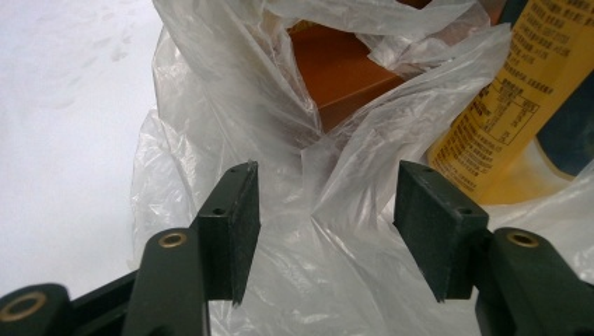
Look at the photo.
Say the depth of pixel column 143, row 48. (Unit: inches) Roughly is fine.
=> 9
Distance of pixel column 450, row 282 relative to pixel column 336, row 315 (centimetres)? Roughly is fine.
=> 6
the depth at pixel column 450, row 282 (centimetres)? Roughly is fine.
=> 7
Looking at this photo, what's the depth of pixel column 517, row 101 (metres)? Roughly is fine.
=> 0.10
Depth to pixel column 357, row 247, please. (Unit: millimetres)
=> 111
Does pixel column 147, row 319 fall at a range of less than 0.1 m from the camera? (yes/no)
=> Yes.
